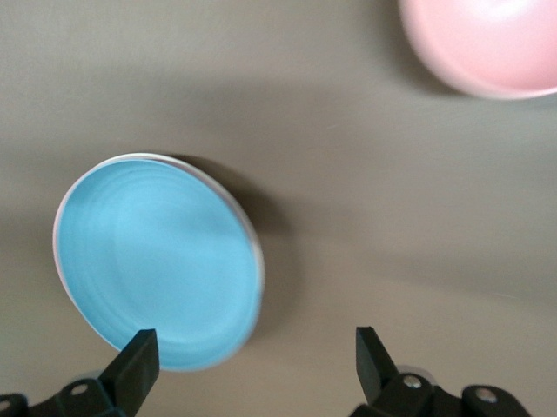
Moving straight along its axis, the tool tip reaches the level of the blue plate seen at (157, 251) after 0.161 meters.
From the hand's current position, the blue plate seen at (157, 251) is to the left.
